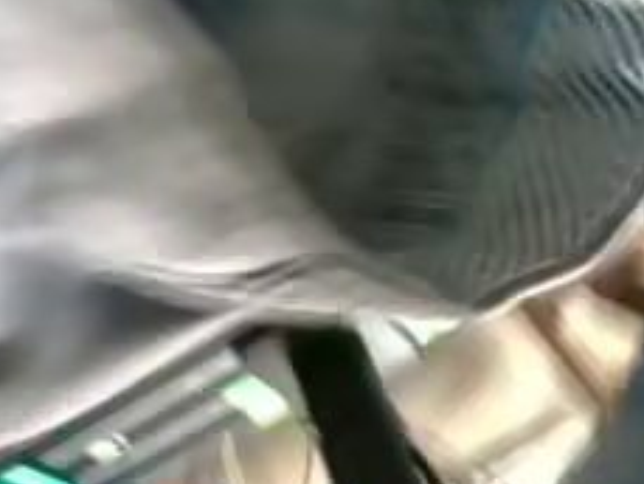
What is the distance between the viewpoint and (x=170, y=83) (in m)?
0.224

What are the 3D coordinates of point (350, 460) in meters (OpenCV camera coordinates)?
(0.007, 0.062, 0.261)

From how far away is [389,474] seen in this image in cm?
25.4

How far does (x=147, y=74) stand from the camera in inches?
8.72

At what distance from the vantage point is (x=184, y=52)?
8.63 inches

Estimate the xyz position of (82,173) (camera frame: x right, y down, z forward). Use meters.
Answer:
(-0.063, -0.018, 0.236)

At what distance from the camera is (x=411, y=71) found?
0.224 m

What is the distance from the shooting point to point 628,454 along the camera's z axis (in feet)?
3.349

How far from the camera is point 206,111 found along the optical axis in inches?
9.10

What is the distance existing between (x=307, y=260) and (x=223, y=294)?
2.8cm

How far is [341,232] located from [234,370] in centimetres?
6.8

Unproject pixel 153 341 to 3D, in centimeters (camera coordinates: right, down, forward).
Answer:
(-5.1, 3.0, 27.0)

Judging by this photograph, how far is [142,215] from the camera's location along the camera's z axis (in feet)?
0.807

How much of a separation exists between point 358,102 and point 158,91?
0.050 meters

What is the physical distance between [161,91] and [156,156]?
0.063 feet

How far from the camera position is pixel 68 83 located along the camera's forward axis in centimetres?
21.8
